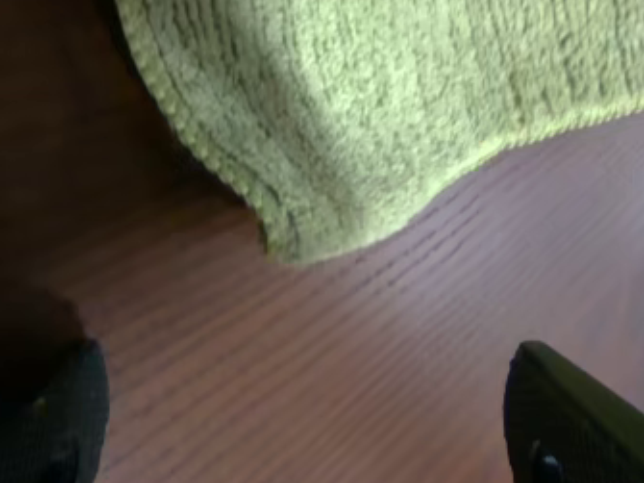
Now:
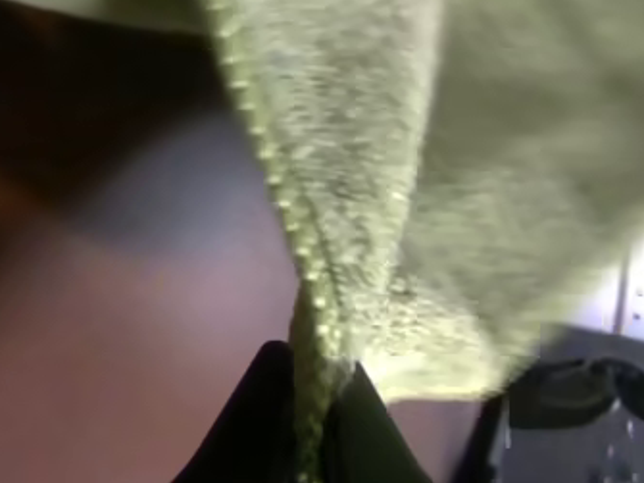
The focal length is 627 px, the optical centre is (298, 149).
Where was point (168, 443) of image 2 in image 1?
[188, 454]
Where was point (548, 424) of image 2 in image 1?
out of view
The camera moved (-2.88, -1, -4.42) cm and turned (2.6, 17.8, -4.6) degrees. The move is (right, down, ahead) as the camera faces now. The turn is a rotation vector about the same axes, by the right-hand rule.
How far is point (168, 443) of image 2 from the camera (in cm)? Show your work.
In image 1: (188, 454)
Lens distortion: small
Corrected for the turn = (188, 454) rotated by (-2.6, -17.8, 4.6) degrees = (-68, 510)
Shift in x = -68 - 168 = -236 px
Pixels from centre = -68 - 298 = -366 px
Depth = (focal length * move right - pixels from centre * move ahead) / shift = (627 * (-2.88) - (-366) * (-4.42)) / (-236) = (-1805.76 - 1617.72) / (-236) = -3423.48 / (-236) = 14.5 cm
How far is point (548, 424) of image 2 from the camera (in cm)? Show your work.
In image 1: out of view, so can't triangulate
Depth ≈ 188.6 cm
